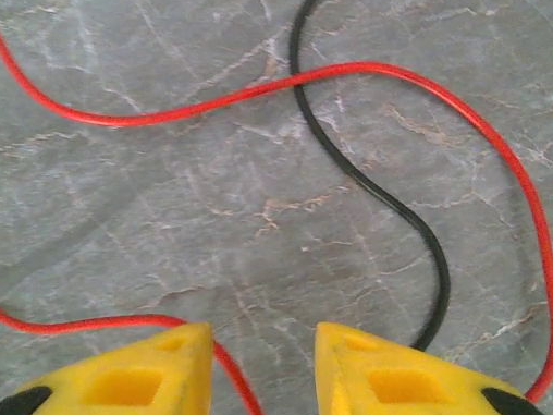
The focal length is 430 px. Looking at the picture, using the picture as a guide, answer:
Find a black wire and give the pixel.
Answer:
[368,181]

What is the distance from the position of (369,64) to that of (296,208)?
55 millimetres

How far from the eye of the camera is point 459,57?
0.471 ft

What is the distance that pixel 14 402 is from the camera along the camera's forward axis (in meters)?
0.061

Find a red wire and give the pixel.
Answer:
(237,94)

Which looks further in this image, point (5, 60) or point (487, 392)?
point (5, 60)

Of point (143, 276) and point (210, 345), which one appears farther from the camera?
point (143, 276)

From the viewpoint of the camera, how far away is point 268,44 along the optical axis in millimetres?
148

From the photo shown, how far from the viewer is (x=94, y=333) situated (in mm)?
149

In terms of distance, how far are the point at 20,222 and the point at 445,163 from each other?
0.497ft

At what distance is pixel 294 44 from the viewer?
0.146m

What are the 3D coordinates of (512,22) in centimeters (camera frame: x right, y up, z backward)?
(8.0, 6.3, -14.3)

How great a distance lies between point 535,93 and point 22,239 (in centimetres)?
18.6

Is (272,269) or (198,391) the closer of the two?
(198,391)

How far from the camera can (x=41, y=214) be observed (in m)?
0.152

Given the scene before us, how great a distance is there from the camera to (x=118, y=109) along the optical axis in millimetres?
151

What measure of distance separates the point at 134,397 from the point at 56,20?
0.144 meters

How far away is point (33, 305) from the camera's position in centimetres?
15.1

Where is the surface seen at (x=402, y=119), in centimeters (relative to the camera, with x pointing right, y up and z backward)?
(4.3, 3.0, -14.4)
